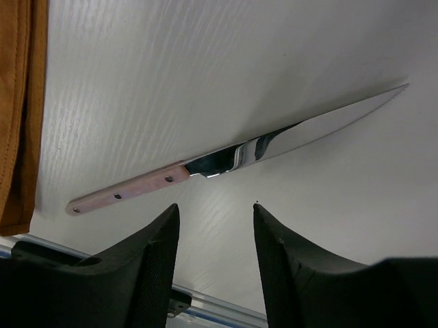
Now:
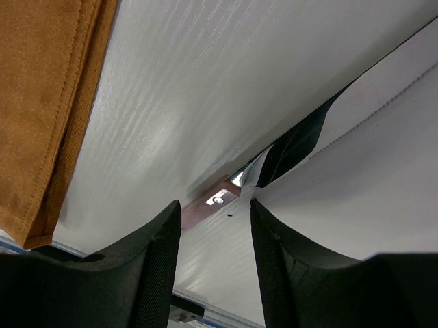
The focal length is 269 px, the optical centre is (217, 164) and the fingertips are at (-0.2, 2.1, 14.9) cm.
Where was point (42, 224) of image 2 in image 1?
[19, 212]
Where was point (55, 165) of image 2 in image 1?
[21, 139]
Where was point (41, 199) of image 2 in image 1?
[10, 182]
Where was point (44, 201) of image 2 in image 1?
[17, 185]
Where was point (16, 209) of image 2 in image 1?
out of view
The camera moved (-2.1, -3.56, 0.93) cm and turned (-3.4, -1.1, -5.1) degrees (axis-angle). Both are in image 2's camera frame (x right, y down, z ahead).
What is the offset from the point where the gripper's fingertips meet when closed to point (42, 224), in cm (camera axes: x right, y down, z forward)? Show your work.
Match in image 1: (19, 212)
Lens distortion: small
With the camera's turn undone = (19, 212) rotated by (3.4, 1.1, 5.1) degrees = (25, 178)
Shift in y = 178 - 224 = -46 px
Pixels from centre = 178 - 164 = 14 px
Depth = (focal length * move down - pixels from centre * move ahead) / shift = (269 * (-3.56) - 14 * 0.93) / (-46) = (-957.64 - 13.02) / (-46) = -970.66 / (-46) = 21.1 cm
Right of the camera ≈ -13.9 cm
Down from the camera ≈ 4.8 cm
Offset = (right, down, depth) - fingertips = (-13.9, 4.8, 21.1) - (-0.2, 2.1, 14.9) = (-13.7, 2.7, 6.2) cm
Between the fingers? no
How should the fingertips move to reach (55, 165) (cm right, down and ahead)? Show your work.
Match in image 1: (21, 139)
Lens distortion: small
With the camera's turn undone = (21, 139) rotated by (3.4, 1.1, 5.1) degrees = (31, 106)
Shift in y = 106 - 165 = -59 px
Pixels from centre = 106 - 164 = -58 px
Depth = (focal length * move down - pixels from centre * move ahead) / shift = (269 * (-3.56) - (-58) * 0.93) / (-59) = (-957.64 - (-53.94)) / (-59) = -903.7 / (-59) = 15.3 cm
Right of the camera = (x - centre x) * depth / focal length = (55 - 217) * 15.3 / 269 = -9.2 cm
Down from the camera = (y - centre y) * depth / focal length = (165 - 164) * 15.3 / 269 = 0.1 cm
Offset = (right, down, depth) - fingertips = (-9.2, 0.1, 15.3) - (-0.2, 2.1, 14.9) = (-9.0, -2.0, 0.4) cm
Between the fingers? no
